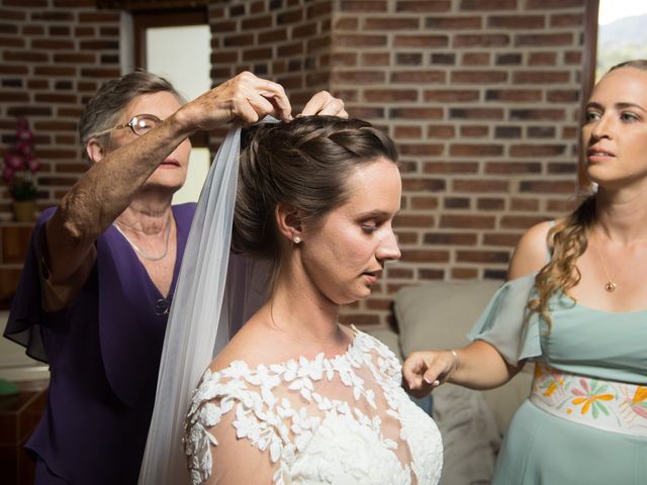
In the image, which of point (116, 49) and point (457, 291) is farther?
point (116, 49)

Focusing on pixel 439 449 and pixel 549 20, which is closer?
pixel 439 449

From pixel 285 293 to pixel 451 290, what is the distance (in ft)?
6.58

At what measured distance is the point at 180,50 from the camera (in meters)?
4.27

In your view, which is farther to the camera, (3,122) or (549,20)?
(3,122)

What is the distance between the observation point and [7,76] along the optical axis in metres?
4.16

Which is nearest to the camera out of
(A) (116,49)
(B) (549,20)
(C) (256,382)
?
(C) (256,382)

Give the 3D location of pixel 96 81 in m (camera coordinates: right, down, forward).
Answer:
(-1.45, -1.03, 4.20)

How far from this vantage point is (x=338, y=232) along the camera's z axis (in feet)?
4.11

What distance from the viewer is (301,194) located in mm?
1261

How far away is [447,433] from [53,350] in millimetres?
1576

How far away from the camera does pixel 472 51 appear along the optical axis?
128 inches

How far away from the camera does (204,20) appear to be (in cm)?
413

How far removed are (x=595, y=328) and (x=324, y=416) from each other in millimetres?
808

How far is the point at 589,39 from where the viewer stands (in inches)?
127

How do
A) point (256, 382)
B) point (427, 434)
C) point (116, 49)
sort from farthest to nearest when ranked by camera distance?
point (116, 49)
point (427, 434)
point (256, 382)

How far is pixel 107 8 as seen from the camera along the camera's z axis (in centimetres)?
415

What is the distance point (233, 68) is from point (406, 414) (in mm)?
2874

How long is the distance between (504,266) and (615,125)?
1.81m

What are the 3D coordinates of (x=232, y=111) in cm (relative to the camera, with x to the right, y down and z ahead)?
(-17, -24, 122)

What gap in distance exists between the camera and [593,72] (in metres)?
3.27

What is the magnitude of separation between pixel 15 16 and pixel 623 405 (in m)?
4.09

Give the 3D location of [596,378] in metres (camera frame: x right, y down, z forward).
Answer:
(0.69, 0.34, 1.65)
